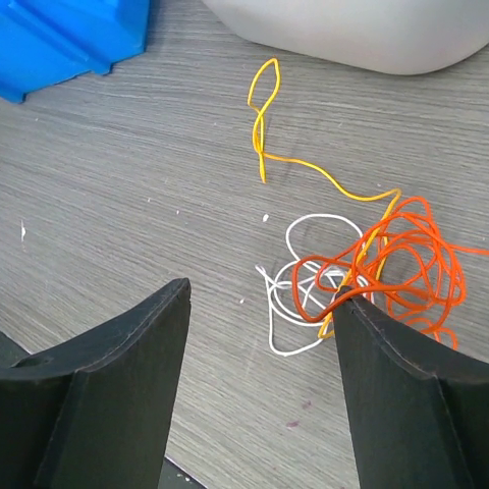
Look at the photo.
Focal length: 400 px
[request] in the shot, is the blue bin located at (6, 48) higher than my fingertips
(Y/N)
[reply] Y
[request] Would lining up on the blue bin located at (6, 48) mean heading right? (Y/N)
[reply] N
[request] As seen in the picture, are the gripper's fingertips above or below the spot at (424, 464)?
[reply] above
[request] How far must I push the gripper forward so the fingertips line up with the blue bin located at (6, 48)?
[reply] approx. 287 millimeters
